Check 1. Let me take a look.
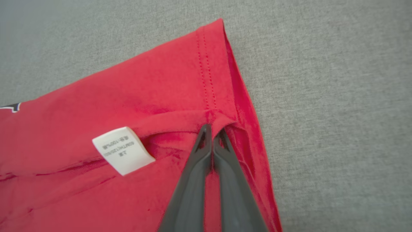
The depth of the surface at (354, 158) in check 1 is ninety-two millimetres.
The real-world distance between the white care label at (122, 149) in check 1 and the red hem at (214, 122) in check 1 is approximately fifty-nine millimetres.
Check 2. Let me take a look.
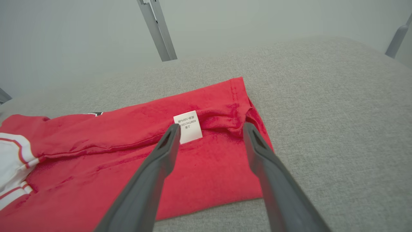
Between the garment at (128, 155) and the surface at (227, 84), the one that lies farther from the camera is the surface at (227, 84).
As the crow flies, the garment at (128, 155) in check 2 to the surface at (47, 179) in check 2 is one hundred ten millimetres.
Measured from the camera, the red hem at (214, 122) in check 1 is ninety-six millimetres away.
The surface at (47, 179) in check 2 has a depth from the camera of one hundred eighty-six millimetres.
